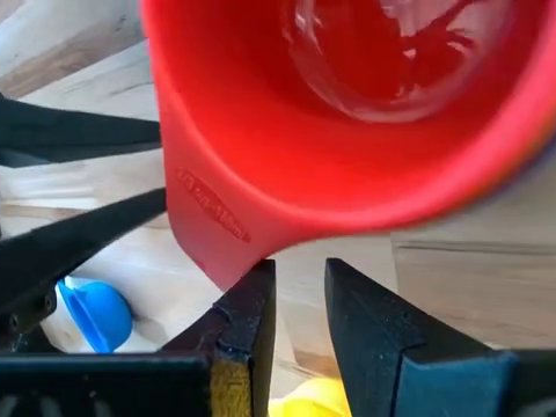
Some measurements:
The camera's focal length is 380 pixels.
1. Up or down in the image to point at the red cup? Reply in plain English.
The answer is up.
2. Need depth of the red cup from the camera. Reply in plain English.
Looks like 3.4 inches.
